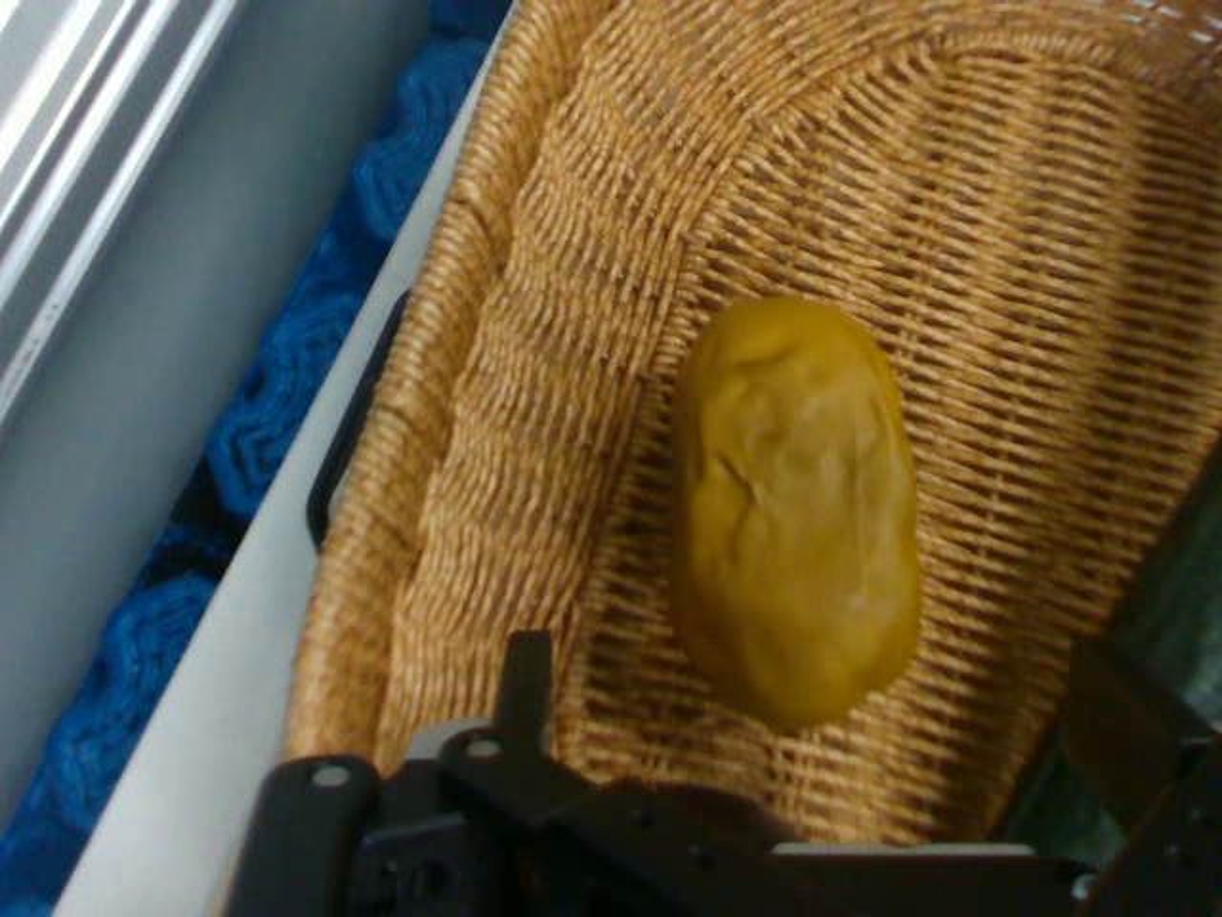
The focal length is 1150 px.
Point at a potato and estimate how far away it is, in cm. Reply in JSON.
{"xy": [795, 509], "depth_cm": 23.1}
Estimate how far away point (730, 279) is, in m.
0.302
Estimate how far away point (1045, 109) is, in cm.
31.2
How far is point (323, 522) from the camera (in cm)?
31.2
